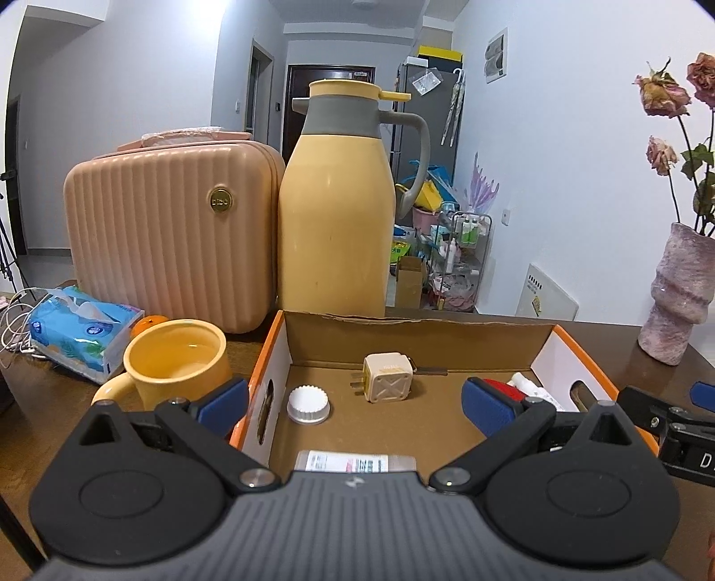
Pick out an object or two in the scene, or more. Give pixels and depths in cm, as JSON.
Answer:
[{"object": "pink ribbed case", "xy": [172, 236], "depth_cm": 33.3}, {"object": "yellow thermos jug", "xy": [338, 209], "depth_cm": 33.5}, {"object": "open cardboard box", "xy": [309, 339], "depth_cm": 35.4}, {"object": "labelled bottle", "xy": [355, 461], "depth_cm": 20.8}, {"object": "cream plug adapter", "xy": [387, 378], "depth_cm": 31.0}, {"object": "blue tissue pack", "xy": [82, 330], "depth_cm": 26.9}]

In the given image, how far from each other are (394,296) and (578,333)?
165.1cm

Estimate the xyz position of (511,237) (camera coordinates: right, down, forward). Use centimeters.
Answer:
(80.7, -31.4, 158.6)

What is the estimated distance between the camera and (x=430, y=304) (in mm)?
2188

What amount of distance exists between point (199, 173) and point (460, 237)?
67.36 inches

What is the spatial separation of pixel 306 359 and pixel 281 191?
0.616 feet

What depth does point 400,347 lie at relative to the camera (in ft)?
1.19

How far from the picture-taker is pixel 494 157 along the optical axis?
5.936ft

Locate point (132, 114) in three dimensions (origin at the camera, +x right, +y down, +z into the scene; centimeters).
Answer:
(-187.2, -153.4, 200.3)

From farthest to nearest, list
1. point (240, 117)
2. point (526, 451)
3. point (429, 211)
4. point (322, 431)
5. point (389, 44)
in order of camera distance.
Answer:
point (389, 44) > point (240, 117) > point (429, 211) > point (322, 431) > point (526, 451)

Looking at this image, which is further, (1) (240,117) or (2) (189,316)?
(1) (240,117)

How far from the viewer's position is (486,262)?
192.0 cm

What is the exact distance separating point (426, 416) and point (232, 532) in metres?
0.29

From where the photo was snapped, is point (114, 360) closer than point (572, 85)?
Yes

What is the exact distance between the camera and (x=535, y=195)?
4.382ft

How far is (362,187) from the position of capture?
1.097 feet

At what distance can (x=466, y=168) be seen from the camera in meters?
2.33

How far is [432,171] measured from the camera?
2323 millimetres
